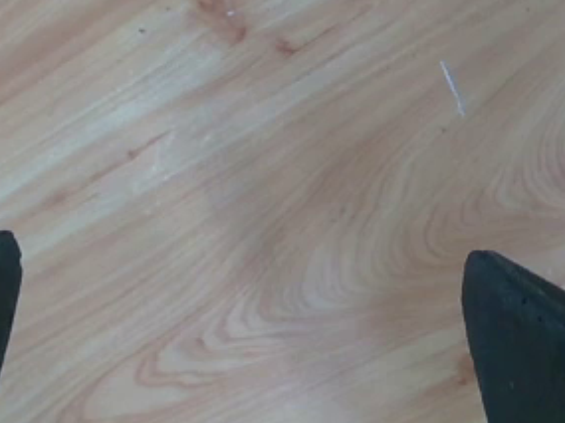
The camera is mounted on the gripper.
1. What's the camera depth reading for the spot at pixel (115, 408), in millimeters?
It's 322 mm away.
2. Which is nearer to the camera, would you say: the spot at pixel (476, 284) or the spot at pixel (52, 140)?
The spot at pixel (476, 284) is in front.
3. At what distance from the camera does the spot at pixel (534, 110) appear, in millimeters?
The spot at pixel (534, 110) sits about 288 mm away.
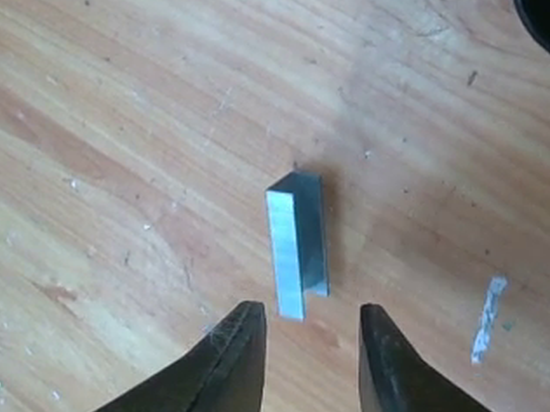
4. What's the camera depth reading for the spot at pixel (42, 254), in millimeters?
It's 245 mm away.
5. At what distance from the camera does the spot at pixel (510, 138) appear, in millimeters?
The spot at pixel (510, 138) sits about 133 mm away.
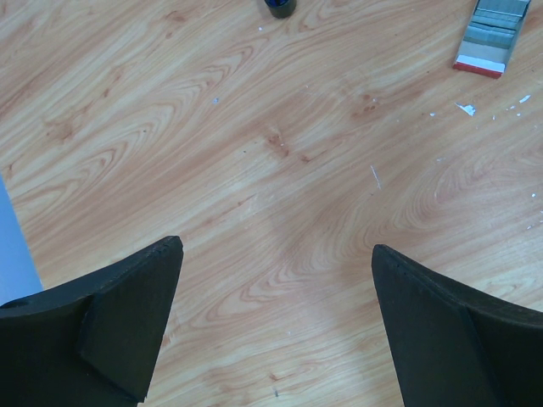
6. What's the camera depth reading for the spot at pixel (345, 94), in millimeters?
It's 303 mm away.
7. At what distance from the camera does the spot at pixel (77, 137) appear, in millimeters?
The spot at pixel (77, 137) sits about 378 mm away.
